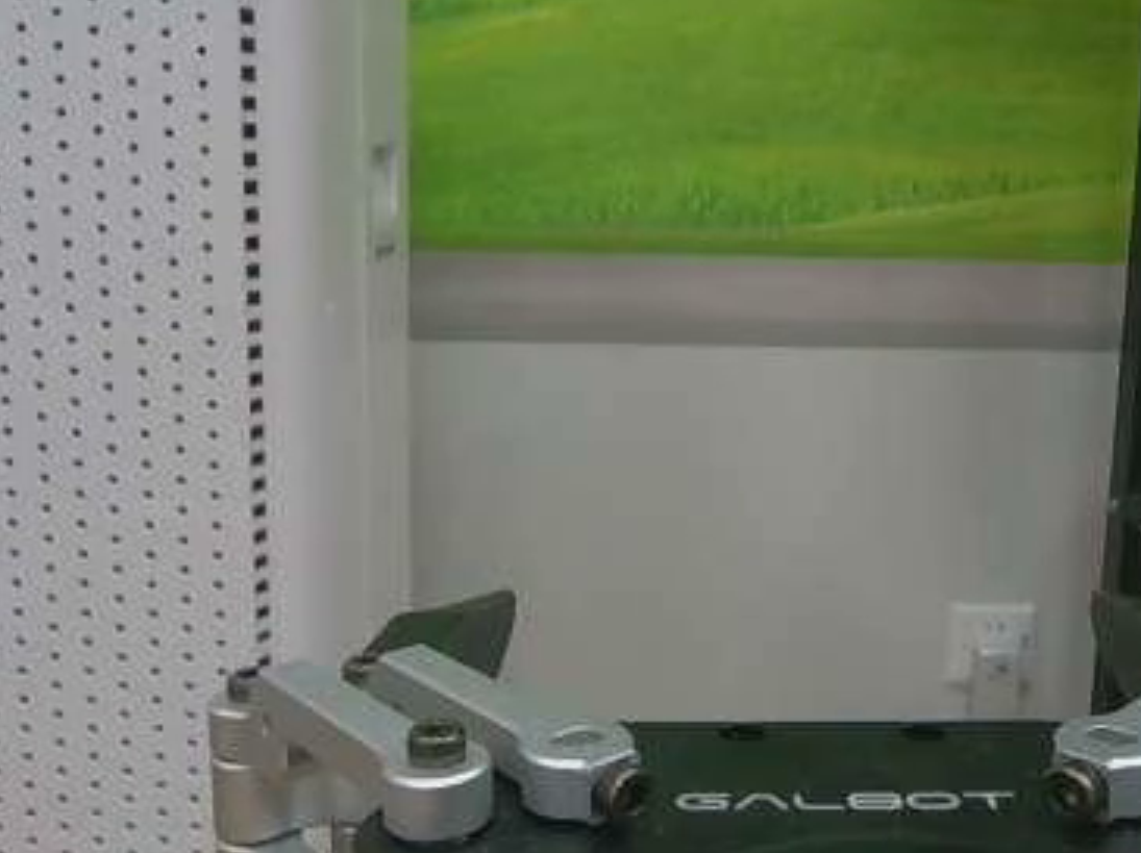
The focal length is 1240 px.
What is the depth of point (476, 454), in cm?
117.9
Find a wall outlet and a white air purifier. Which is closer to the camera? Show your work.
Wall outlet: at (976, 626), depth ~ 122.6 cm
White air purifier: at (73, 26), depth ~ 59.3 cm
Depths: 59.3 < 122.6
Closer to the camera: white air purifier
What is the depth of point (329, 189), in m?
0.665
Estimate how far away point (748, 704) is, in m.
1.233
